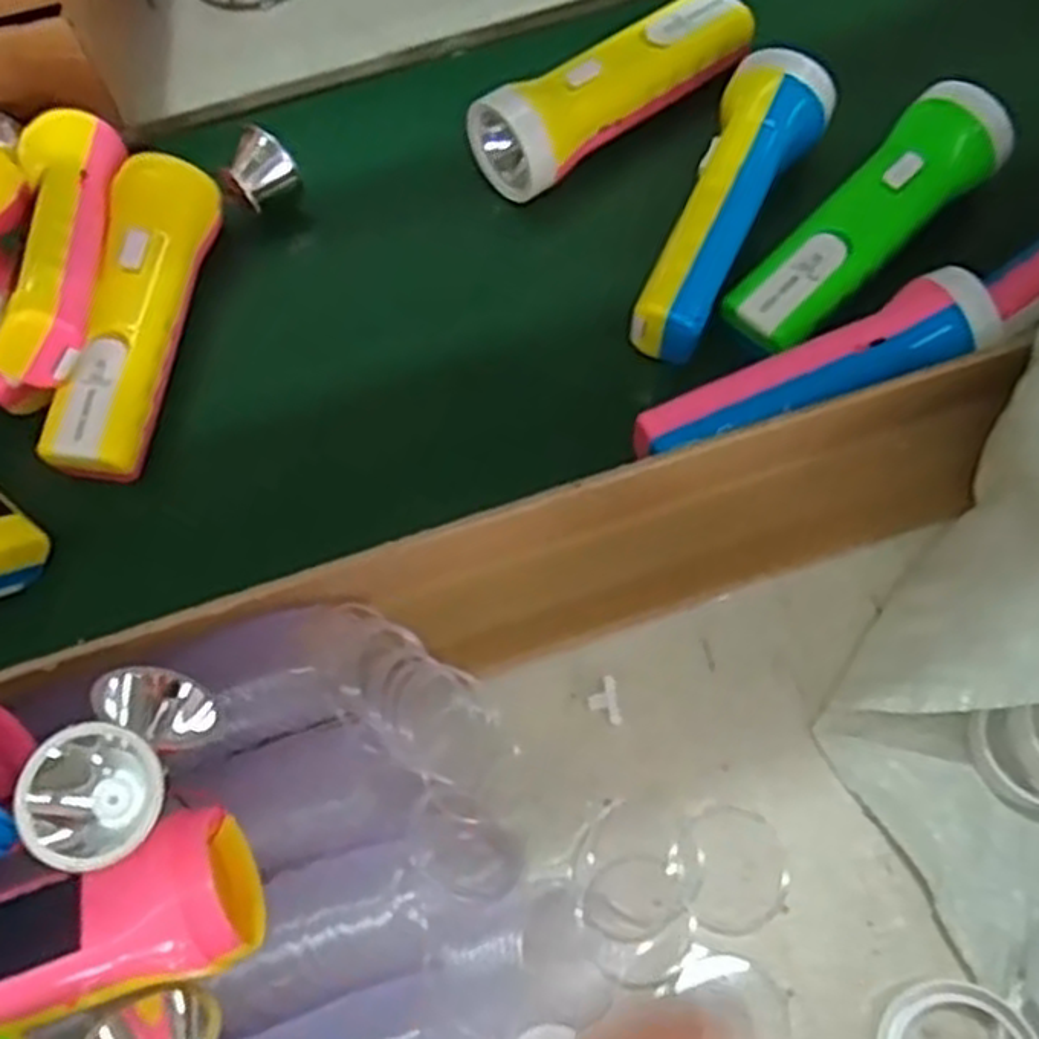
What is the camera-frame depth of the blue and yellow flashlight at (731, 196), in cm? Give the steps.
Edges: (807, 55), (633, 347)
Actual span across the view ≈ 16.4 cm
Apparent span = √((807 − 633)² + (347 − 55)²) = 340 px
Focal length ≈ 1010 px
Depth = focal length × actual span ÷ apparent span = 1010 × 16.4 ÷ 340 = 48.7 cm
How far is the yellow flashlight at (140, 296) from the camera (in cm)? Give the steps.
Edges: (178, 157), (86, 476)
Actual span across the view ≈ 15.7 cm
Apparent span = √((178 − 86)² + (476 − 157)²) = 332 px
Depth = focal length × actual span ÷ apparent span = 1010 × 15.7 ÷ 332 = 47.8 cm
